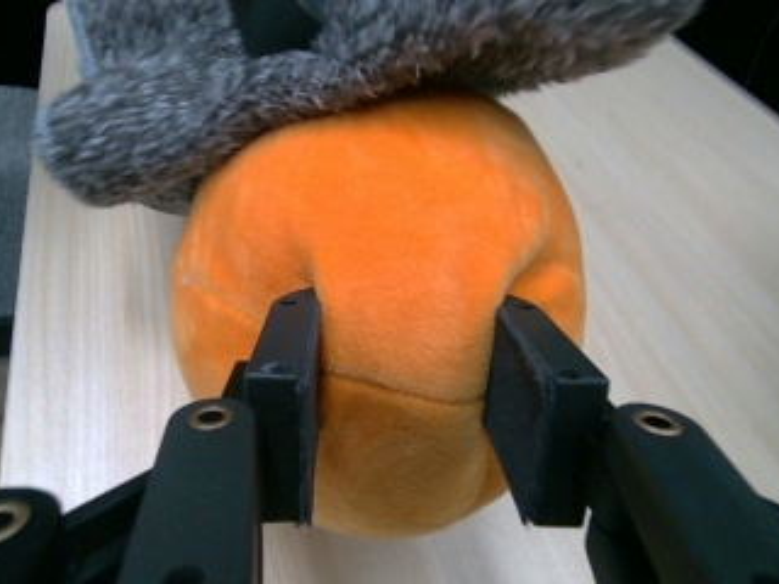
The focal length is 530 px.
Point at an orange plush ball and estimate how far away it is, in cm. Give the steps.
Position in the image: (393, 205)
Edge pixels: (332, 117), (437, 527)
Span in pixels = sqrt((437 - 332)^2 + (527 - 117)^2) = 423 px
True span: about 7.9 cm
Distance = focal length * true span / span in pixels = 530 * 7.9 / 423 = 9.9 cm
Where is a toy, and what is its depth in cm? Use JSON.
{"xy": [368, 181], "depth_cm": 9.3}
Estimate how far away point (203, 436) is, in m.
0.063
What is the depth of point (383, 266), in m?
0.089
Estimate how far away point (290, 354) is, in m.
0.074
